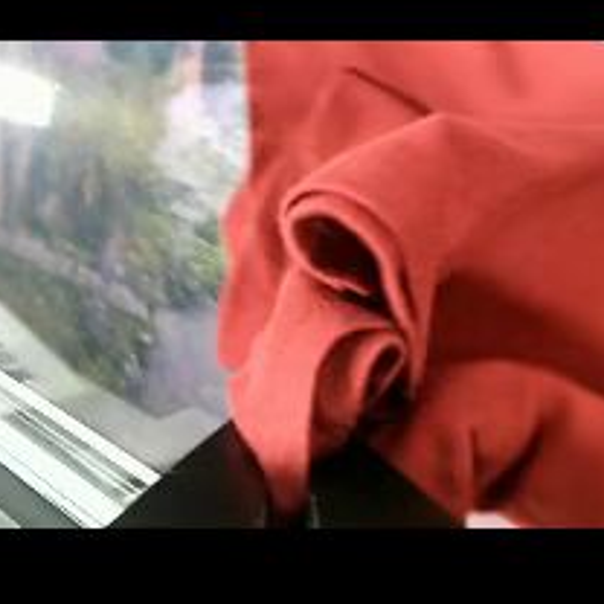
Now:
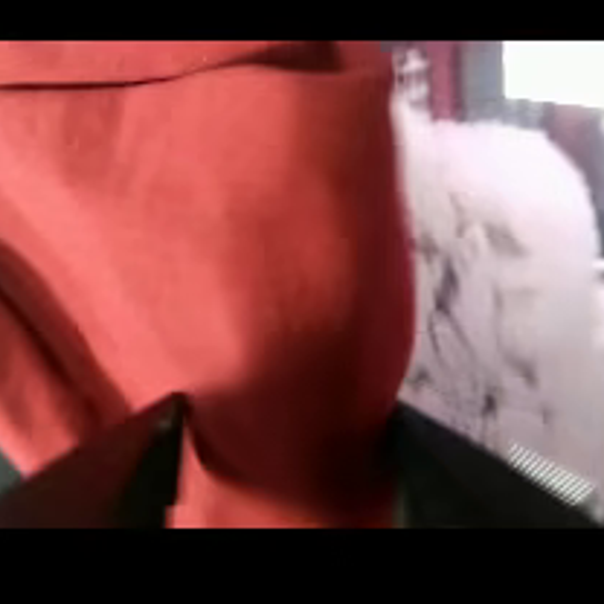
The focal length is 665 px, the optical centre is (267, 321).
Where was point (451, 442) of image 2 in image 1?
on the gripper
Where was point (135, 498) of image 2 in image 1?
on the gripper
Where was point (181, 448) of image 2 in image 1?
on the gripper
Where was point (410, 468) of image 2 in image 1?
on the gripper
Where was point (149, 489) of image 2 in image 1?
on the gripper
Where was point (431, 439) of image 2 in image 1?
on the gripper
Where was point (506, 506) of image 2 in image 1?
on the gripper
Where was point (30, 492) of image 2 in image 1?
on the gripper
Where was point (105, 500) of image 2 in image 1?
on the gripper
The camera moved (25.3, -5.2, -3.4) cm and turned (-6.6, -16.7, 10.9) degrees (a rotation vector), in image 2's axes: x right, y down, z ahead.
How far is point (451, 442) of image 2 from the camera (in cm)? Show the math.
Same point in image 1: it moves with the camera, so can't triangulate
Estimated depth ≈ 13.0 cm
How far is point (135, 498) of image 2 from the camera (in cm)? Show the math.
Same point in image 1: it moves with the camera, so can't triangulate
Estimated depth ≈ 12.5 cm
